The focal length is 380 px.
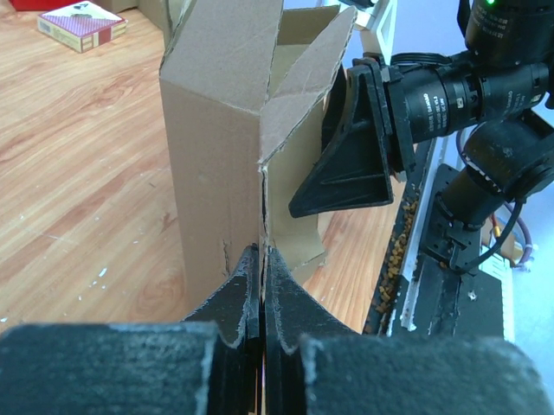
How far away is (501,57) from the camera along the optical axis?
249 millimetres

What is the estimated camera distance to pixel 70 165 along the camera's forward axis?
1.138 feet

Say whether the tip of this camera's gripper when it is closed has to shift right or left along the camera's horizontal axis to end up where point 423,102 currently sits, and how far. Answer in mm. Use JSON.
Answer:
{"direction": "right", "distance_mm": 110}

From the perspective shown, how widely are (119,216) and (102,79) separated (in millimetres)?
215

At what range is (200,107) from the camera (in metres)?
0.130

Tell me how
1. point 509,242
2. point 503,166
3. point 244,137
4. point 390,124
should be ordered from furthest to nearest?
point 509,242, point 503,166, point 390,124, point 244,137

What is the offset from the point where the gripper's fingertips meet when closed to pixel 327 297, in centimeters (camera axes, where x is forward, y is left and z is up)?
(19.7, -5.2, -6.5)

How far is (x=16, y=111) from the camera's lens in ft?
1.209

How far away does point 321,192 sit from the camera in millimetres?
289

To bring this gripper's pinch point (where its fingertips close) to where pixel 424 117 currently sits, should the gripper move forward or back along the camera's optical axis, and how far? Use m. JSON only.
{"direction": "forward", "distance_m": 0.124}

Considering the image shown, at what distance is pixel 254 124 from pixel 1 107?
0.371 metres

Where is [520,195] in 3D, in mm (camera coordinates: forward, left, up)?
(397, -255, 12)

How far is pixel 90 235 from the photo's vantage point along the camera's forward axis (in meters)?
0.307

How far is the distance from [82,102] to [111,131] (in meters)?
0.057

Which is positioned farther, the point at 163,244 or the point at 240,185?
the point at 163,244

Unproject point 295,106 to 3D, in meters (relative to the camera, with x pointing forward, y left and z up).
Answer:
(0.124, -0.006, 0.033)

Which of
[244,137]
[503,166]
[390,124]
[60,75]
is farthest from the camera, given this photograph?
[60,75]

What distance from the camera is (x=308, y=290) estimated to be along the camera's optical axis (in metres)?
0.344

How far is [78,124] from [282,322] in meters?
0.388

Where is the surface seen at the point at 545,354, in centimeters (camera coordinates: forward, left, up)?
(38.7, -27.6, -15.1)

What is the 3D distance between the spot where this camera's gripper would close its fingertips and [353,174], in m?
0.151

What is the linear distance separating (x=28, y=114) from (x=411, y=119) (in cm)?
36.6

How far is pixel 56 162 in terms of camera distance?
13.53 inches

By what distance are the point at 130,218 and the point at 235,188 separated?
226 mm

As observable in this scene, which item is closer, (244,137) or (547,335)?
(244,137)

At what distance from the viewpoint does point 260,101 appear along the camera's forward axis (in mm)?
123

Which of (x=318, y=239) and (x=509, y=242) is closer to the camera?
(x=318, y=239)
